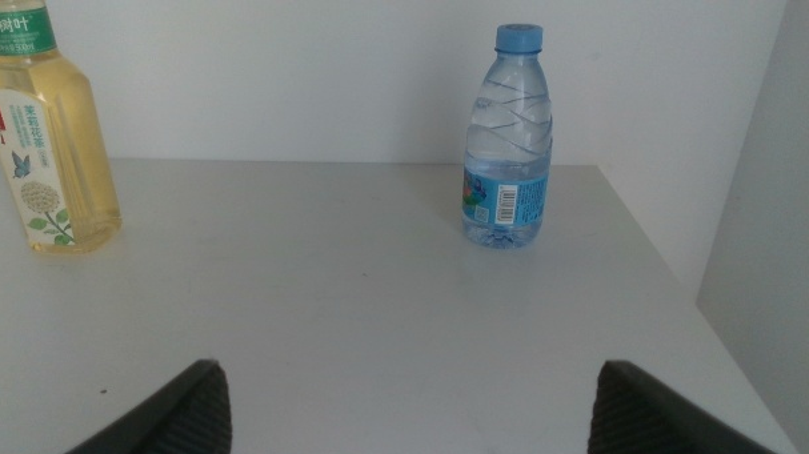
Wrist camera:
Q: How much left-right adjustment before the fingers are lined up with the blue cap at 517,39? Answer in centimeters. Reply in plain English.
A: Compared with the fingertips, the blue cap at 517,39 sits off to the side by 8.5 centimeters to the right.
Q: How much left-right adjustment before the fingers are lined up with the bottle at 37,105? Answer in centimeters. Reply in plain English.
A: Compared with the fingertips, the bottle at 37,105 sits off to the side by 24.1 centimeters to the left.
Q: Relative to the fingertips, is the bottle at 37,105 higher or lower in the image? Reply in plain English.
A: The bottle at 37,105 is higher in the image.
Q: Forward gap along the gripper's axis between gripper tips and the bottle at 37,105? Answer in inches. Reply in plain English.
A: The forward offset of the bottle at 37,105 from the gripper's fingertips along the tool axis is 12.4 inches.
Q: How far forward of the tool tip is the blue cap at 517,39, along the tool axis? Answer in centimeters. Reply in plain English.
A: The axial distance from the jaws to the blue cap at 517,39 is 33.6 centimeters.
